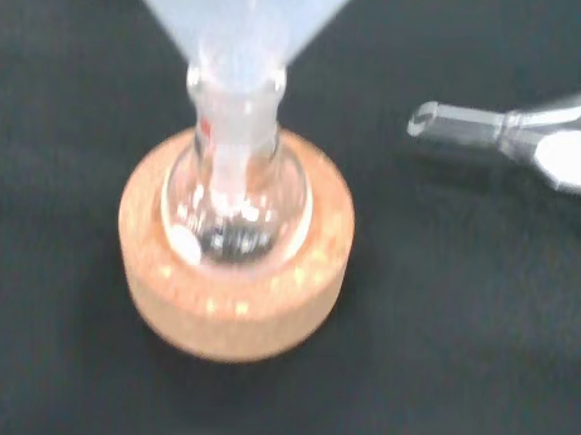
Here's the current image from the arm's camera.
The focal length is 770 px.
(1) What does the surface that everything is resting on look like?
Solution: Dark, nearly black
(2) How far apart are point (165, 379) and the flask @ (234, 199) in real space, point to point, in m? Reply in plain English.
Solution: It comes to 0.066 meters.
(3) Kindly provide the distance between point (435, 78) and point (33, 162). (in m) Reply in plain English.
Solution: ~0.176 meters
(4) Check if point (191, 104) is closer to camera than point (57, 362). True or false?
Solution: false
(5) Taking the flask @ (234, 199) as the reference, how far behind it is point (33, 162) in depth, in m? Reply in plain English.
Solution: About 0.066 meters.
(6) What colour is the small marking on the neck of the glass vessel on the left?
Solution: Red
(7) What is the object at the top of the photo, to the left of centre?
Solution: A funnel
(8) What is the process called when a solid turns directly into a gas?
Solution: Sublimation
